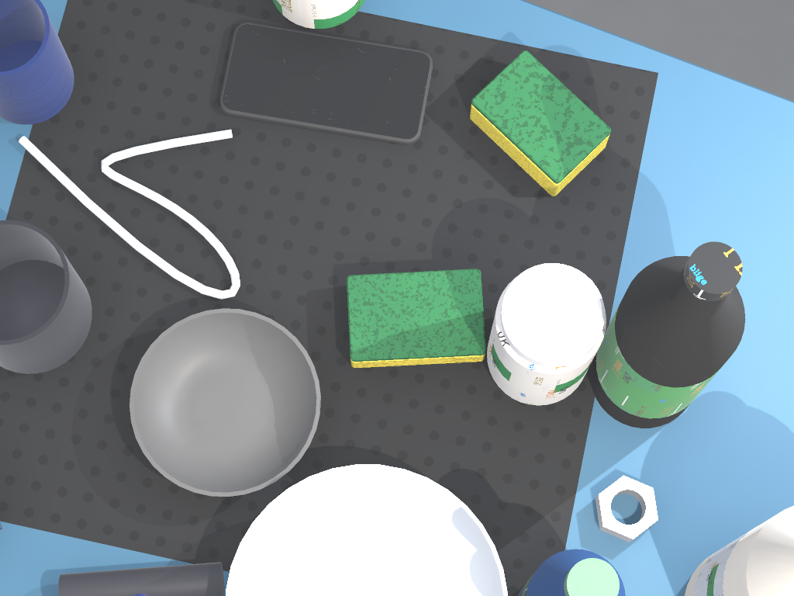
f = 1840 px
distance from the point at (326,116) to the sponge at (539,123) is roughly 0.16 metres
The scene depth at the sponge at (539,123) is 1.32 metres.
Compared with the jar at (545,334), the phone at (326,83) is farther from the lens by 0.18 metres.
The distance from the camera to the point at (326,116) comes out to 1.35 metres.
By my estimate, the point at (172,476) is 1.26 metres from the camera.
